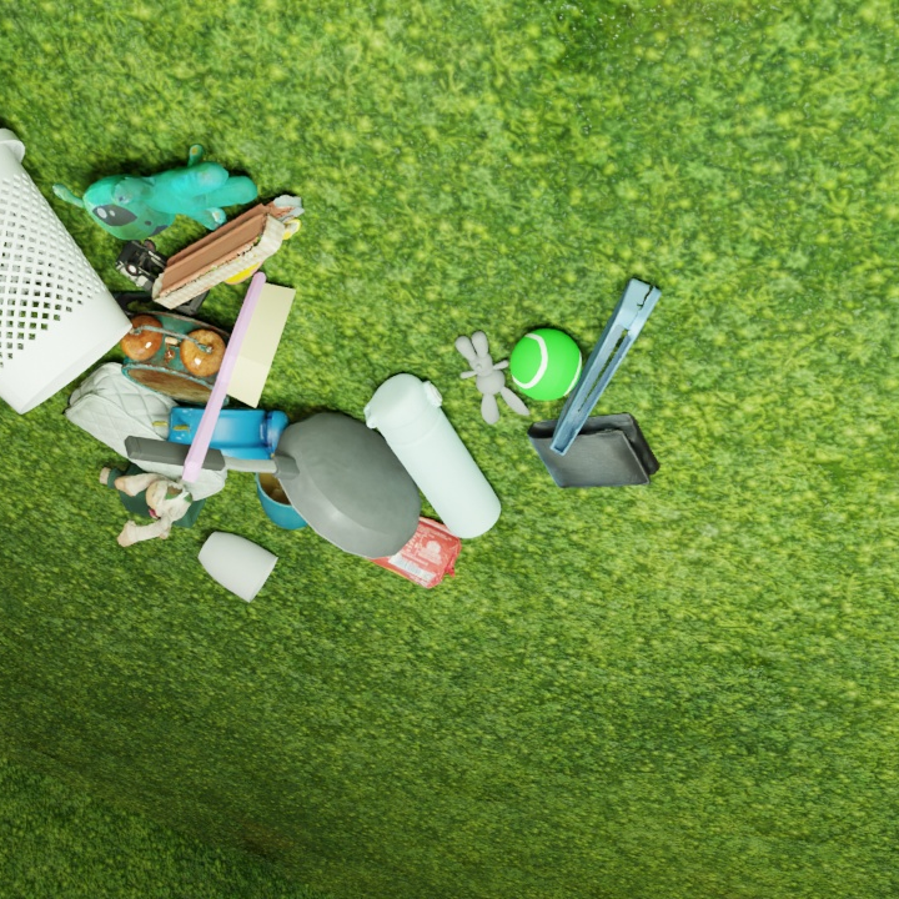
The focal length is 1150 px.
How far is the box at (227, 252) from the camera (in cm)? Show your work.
Edge pixels: (153, 301), (303, 211)
Physical span parallel to the image plane ~ 16.1 cm
Span in pixels = sqrt((303 - 153)**2 + (301 - 211)**2) = 175 px
Distance from the camera = focal length * physical span / span in pixels = 1150 * 16.1 / 175 = 105.8 cm
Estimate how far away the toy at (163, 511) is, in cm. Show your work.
Edge pixels: (119, 491), (188, 491)
Physical span parallel to the image plane ~ 8.1 cm
Span in pixels = 188 - 119 = 69 px
Distance from the camera = focal length * physical span / span in pixels = 1150 * 8.1 / 69 = 135.0 cm
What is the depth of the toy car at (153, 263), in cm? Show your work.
Edge pixels: (117, 293), (208, 293)
Physical span parallel to the image plane ~ 9.1 cm
Span in pixels = 208 - 117 = 91 px
Distance from the camera = focal length * physical span / span in pixels = 1150 * 9.1 / 91 = 115.0 cm
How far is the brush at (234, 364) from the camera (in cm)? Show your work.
Edge pixels: (266, 277), (189, 484)
Physical span parallel to the image plane ~ 20.8 cm
Span in pixels = sqrt((266 - 189)**2 + (484 - 277)**2) = 221 px
Distance from the camera = focal length * physical span / span in pixels = 1150 * 20.8 / 221 = 108.2 cm
